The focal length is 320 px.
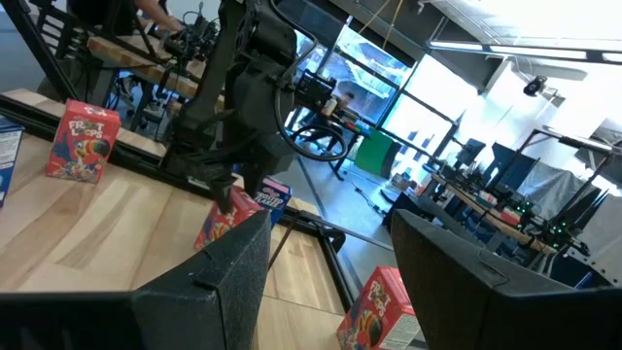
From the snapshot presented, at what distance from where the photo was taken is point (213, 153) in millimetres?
416

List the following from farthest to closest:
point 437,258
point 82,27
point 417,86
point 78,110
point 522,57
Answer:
point 417,86 → point 522,57 → point 82,27 → point 78,110 → point 437,258

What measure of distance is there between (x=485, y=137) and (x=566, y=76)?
1.176 m

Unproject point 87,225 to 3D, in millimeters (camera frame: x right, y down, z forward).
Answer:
(-319, 75, 448)

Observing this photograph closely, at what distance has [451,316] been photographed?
0.071 meters

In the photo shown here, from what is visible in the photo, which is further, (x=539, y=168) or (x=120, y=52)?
(x=539, y=168)

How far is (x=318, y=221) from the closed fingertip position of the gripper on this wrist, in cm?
70.9

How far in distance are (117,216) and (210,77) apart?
0.979 feet

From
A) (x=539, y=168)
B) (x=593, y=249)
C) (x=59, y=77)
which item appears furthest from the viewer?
(x=539, y=168)

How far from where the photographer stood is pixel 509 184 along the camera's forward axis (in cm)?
359.9

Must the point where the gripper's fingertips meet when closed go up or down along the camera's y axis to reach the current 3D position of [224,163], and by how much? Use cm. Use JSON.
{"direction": "up", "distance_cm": 3.1}

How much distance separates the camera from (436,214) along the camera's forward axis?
368.6cm

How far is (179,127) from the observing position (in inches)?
23.41

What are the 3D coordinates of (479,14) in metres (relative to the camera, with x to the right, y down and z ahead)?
(2.237, -2.097, 4.129)

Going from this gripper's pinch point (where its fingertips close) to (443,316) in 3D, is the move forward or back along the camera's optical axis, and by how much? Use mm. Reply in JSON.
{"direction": "back", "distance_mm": 34}

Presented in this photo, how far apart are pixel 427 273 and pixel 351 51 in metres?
4.914

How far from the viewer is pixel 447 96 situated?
4.913m

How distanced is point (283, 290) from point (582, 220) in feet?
12.394

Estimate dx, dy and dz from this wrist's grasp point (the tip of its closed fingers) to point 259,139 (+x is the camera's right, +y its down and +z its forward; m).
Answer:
(-0.079, -0.064, 0.319)

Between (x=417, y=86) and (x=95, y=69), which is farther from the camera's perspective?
(x=417, y=86)

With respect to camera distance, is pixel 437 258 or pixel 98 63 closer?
pixel 437 258

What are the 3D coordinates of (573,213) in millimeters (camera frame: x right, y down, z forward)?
(2612, 402, 3093)

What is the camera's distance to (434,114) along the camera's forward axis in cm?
496.1

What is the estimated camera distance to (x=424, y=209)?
3708 millimetres

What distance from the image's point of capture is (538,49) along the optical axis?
150.81 inches

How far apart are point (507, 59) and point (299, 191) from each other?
3.689 metres

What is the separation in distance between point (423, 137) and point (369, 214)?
1811 millimetres
